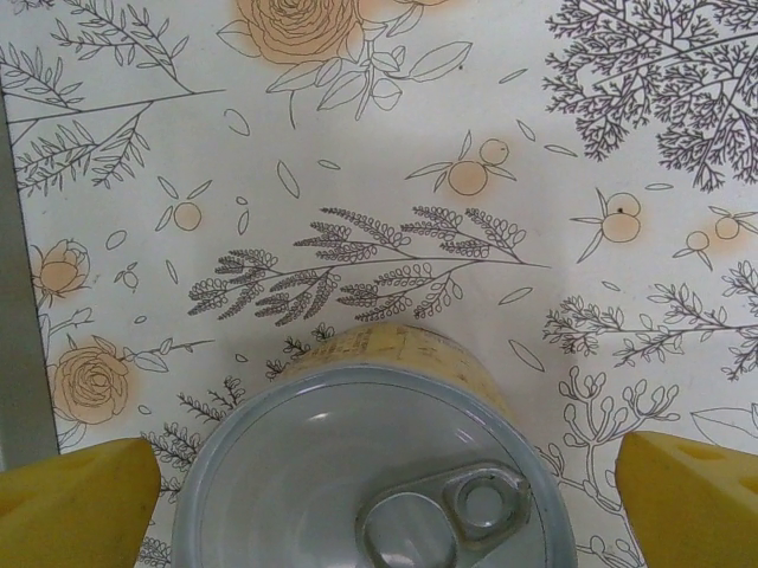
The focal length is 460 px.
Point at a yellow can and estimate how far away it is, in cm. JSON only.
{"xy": [379, 462], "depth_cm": 8.4}
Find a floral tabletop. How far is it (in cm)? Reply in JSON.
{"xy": [391, 142], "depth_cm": 14.3}
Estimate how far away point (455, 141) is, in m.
0.141
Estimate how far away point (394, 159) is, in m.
0.143
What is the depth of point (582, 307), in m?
0.140
